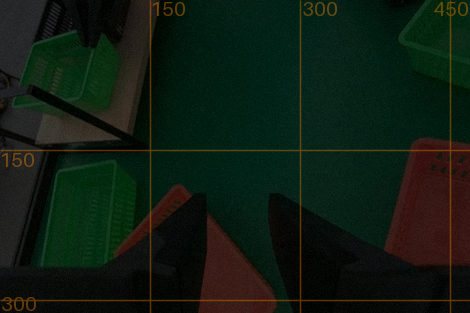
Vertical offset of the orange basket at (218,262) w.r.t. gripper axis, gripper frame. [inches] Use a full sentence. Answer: In the wrist view, the vertical jog that puts the tool tip in line with the orange basket at (218,262) is 6.5 inches down.
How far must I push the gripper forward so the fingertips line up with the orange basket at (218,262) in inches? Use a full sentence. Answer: Ignoring sideways offset, the orange basket at (218,262) is ahead of the fingertips along the gripper's pointing direction by 6.7 inches.
